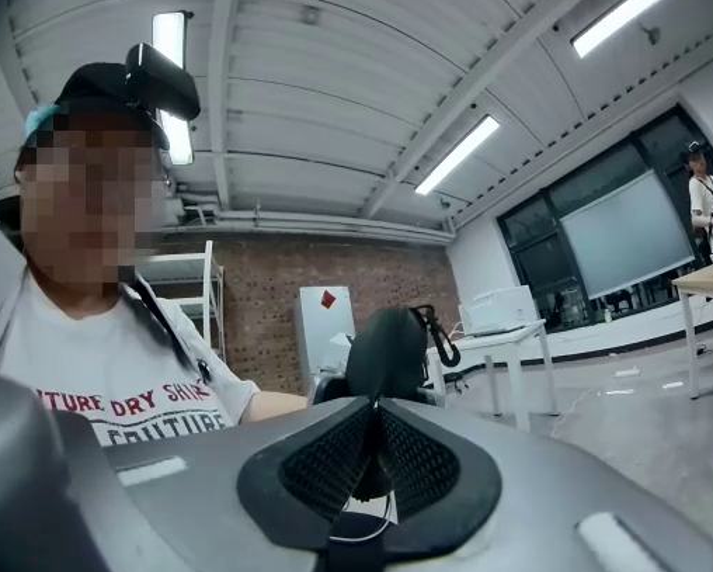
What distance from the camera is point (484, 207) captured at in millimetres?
2865

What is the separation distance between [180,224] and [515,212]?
457.8 cm

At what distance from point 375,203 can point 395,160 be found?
59.1cm

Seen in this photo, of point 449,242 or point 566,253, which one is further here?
point 449,242

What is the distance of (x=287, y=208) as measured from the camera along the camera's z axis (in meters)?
2.656

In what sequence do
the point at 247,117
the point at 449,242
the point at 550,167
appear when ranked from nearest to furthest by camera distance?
the point at 247,117 < the point at 550,167 < the point at 449,242

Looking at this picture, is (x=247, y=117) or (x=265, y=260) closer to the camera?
(x=247, y=117)

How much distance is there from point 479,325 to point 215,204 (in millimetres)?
2733

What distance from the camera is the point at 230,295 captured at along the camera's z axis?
2.182 meters

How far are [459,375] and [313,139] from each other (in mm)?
3137

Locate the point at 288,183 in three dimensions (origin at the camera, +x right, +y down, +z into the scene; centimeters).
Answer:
(-79.1, -116.8, 225.5)

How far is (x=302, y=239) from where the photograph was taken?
269.8 centimetres

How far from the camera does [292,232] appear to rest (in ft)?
8.332

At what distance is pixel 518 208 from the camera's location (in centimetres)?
266.1

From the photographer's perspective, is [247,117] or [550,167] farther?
[550,167]

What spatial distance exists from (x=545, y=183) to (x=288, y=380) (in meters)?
4.288

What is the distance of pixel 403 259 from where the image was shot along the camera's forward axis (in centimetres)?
324.1

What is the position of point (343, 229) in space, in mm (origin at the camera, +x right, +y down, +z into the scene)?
(-177, -726, 2695)

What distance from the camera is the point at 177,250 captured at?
2.036 metres

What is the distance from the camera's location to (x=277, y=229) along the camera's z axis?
2423 mm

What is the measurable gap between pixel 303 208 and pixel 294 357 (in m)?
1.873

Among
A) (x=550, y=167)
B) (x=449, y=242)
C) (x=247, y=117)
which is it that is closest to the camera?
(x=247, y=117)

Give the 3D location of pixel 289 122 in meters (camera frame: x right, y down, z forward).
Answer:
(-0.612, -1.433, 1.579)
